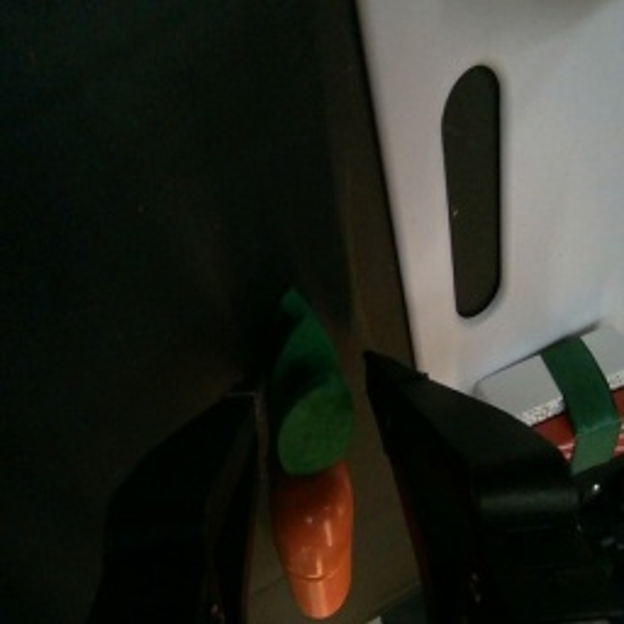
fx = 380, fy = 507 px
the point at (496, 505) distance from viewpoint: 7.1 centimeters
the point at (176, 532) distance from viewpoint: 6.9 centimeters
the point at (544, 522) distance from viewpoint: 7.2 centimeters
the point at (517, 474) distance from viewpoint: 7.3 centimeters
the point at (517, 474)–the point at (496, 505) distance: 0.6 centimeters
